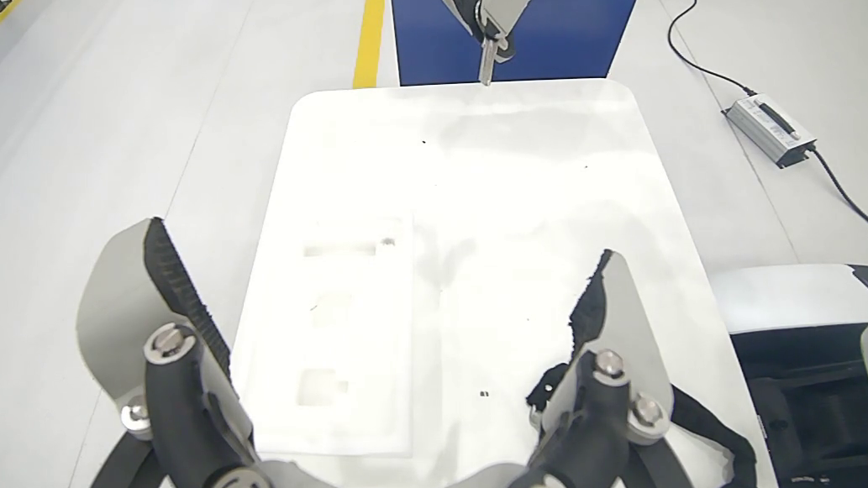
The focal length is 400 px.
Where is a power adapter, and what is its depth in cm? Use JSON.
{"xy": [770, 130], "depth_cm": 126.6}
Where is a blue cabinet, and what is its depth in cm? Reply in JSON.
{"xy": [523, 36], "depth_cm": 70.4}
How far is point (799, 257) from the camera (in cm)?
110.4
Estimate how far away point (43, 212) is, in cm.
147.1
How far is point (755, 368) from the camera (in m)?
0.733
